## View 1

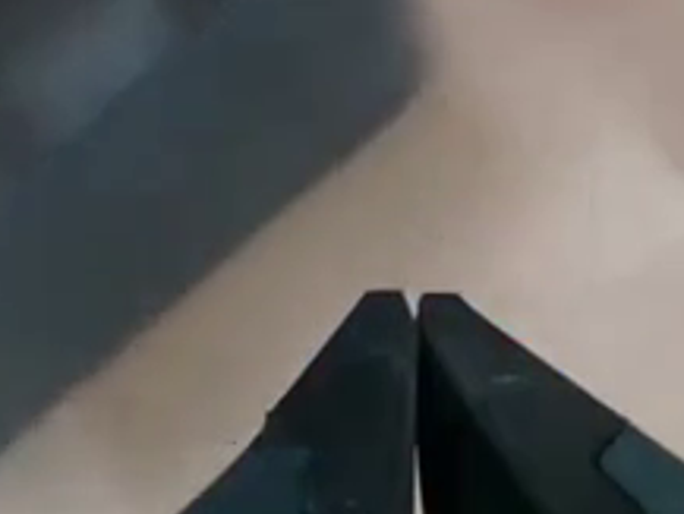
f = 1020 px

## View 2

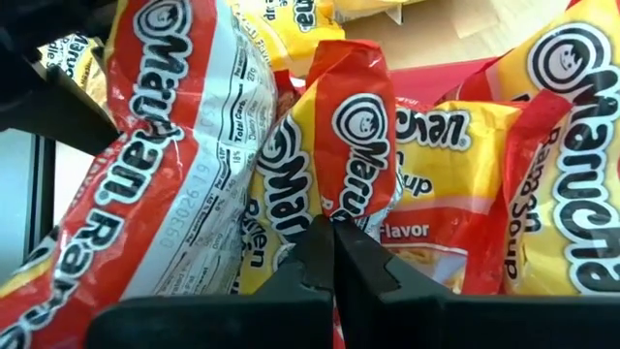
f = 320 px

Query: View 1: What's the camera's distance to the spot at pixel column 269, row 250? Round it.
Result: 24 cm
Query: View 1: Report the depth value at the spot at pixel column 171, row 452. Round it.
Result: 23 cm
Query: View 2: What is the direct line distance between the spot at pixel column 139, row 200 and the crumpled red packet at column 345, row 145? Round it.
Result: 6 cm
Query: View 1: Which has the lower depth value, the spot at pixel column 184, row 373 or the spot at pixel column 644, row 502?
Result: the spot at pixel column 644, row 502
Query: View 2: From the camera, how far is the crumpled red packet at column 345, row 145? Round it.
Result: 10 cm
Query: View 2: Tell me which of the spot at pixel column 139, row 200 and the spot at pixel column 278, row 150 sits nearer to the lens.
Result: the spot at pixel column 139, row 200
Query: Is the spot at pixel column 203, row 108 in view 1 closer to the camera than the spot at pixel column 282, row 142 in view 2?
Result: no
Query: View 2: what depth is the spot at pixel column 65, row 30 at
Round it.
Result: 10 cm
